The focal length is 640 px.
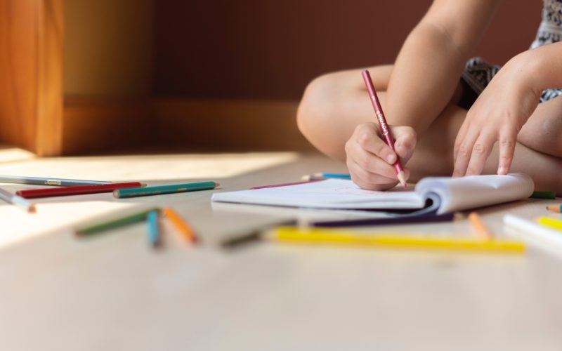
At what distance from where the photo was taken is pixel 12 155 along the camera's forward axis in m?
1.30

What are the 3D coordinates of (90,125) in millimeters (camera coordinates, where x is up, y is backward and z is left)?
(127, -1609, 482)

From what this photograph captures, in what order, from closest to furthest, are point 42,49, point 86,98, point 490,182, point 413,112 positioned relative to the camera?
point 490,182
point 413,112
point 42,49
point 86,98

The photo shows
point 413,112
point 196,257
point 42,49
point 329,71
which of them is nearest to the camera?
point 196,257

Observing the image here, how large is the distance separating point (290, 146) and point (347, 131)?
35.8 inches

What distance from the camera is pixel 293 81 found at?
201cm

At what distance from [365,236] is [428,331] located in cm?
15

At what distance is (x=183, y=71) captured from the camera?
2.09 m

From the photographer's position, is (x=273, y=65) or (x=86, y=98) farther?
(x=273, y=65)

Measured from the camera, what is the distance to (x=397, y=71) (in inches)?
36.7

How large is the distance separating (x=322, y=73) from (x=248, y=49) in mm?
255

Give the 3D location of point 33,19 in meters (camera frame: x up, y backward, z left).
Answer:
(0.33, -1.35, 0.53)

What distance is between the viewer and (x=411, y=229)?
0.57m

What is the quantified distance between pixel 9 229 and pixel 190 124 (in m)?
1.49

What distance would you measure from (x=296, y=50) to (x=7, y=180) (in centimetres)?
130

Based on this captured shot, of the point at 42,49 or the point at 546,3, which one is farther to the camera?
the point at 42,49

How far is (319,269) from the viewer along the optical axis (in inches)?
17.7

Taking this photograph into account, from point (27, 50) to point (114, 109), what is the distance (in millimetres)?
409

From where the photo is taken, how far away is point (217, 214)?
633mm

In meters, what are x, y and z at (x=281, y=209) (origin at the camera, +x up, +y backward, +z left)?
(-0.04, -0.66, 0.00)

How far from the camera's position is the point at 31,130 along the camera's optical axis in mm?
1385

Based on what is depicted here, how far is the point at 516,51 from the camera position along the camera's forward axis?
178 cm

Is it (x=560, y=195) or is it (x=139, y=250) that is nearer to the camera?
(x=139, y=250)
